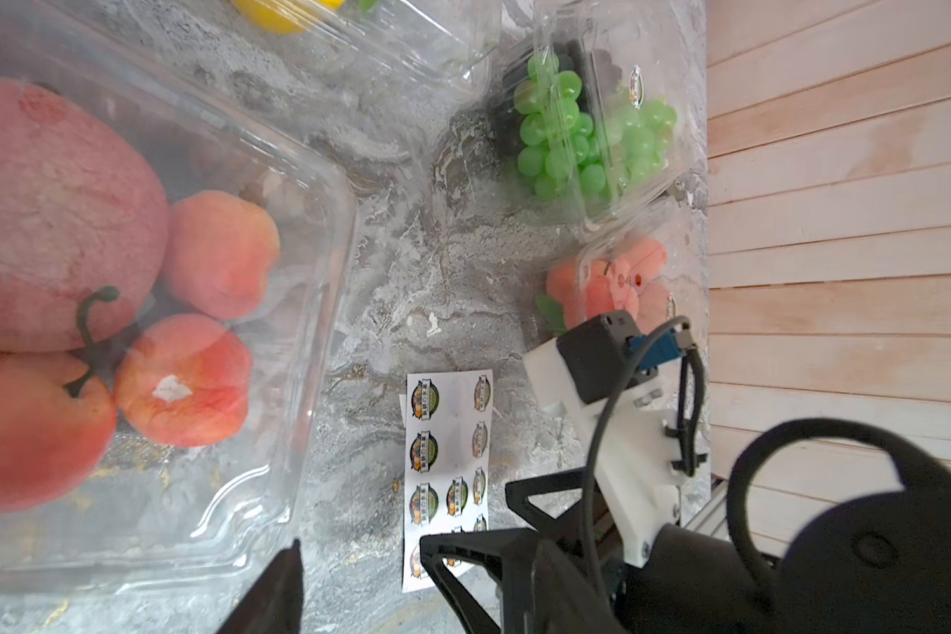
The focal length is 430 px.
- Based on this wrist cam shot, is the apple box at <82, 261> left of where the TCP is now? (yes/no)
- Yes.
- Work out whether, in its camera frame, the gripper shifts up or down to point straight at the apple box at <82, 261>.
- Up.
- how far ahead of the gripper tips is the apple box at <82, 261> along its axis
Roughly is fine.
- Around 43 millimetres.
